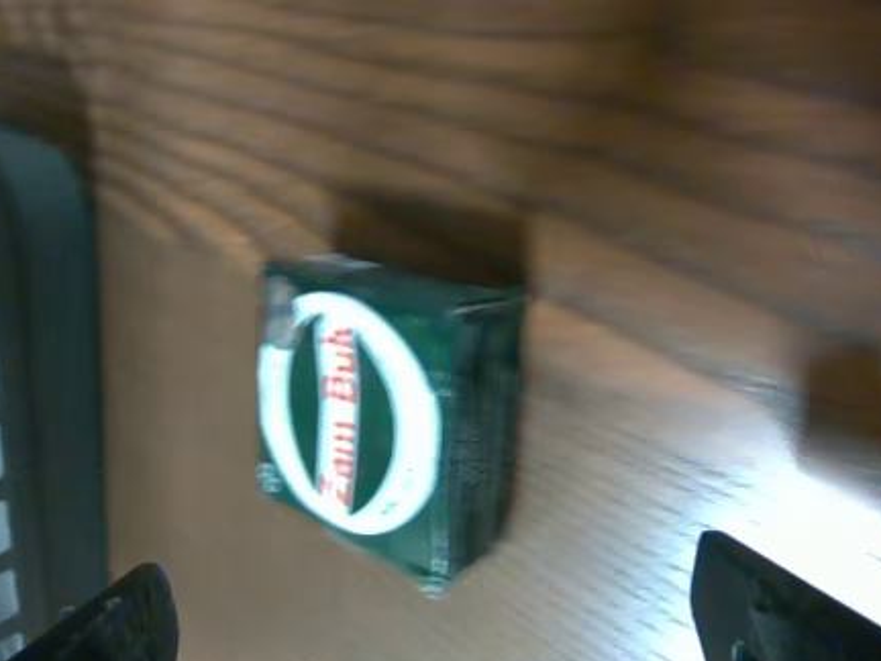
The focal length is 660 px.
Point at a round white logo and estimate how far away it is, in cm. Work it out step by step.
Position in the image: (351, 325)
Edges: (348, 296), (348, 531)
Size in pixels = 531 − 296 = 235 px
True size ≈ 5.5 cm
Depth = focal length × true size ÷ size in pixels = 660 × 5.5 ÷ 235 = 15.4 cm
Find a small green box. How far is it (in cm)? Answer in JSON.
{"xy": [388, 349], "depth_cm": 13.5}
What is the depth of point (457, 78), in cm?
14.1
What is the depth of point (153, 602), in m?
0.090
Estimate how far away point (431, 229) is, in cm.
15.3
